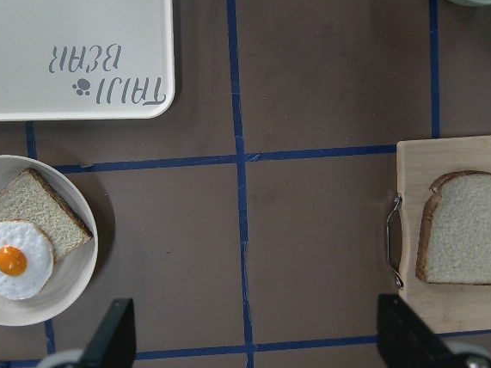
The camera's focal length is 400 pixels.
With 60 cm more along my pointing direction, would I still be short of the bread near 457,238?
No

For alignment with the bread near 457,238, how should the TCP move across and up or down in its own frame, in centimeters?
Right: 26.0 cm, then down: 6.6 cm

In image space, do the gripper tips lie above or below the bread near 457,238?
Below

